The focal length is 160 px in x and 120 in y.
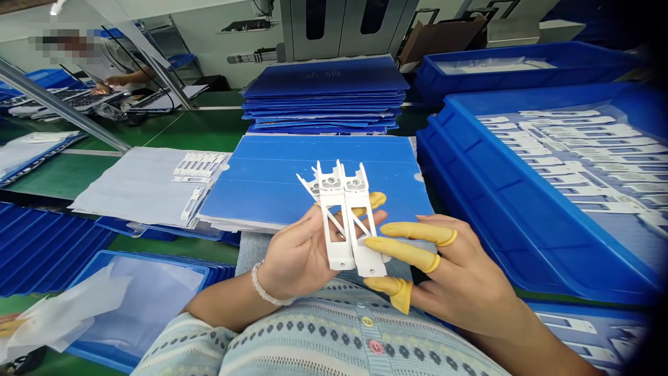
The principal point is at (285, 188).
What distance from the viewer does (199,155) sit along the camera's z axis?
2.076ft

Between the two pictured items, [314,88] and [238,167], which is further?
[314,88]

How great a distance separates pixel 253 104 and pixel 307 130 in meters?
0.218

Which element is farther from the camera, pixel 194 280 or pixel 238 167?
pixel 194 280

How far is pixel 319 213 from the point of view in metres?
0.165

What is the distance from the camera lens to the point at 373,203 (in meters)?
0.171

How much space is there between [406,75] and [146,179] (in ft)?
5.052

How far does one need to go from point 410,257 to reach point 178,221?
0.553 metres

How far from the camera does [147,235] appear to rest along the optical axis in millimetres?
1060

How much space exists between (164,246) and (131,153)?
44.99 inches

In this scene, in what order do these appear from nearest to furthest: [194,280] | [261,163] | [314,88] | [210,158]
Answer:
[261,163] → [314,88] → [210,158] → [194,280]

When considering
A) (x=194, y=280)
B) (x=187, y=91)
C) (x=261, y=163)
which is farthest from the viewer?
(x=187, y=91)

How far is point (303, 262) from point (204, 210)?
0.318 metres

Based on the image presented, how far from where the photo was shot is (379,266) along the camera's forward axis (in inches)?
5.94

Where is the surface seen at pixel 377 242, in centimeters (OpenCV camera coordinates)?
(8.2, 6.4, 14.5)

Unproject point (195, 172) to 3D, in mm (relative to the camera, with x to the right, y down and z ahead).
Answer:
(-320, -73, 585)

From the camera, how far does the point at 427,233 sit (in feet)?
0.424

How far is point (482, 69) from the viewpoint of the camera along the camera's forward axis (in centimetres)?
67.9

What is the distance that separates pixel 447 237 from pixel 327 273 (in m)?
0.110

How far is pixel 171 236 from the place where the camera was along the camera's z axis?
1.264 m

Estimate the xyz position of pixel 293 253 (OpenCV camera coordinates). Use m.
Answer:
(0.008, 0.079, 0.150)

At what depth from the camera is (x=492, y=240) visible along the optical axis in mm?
321
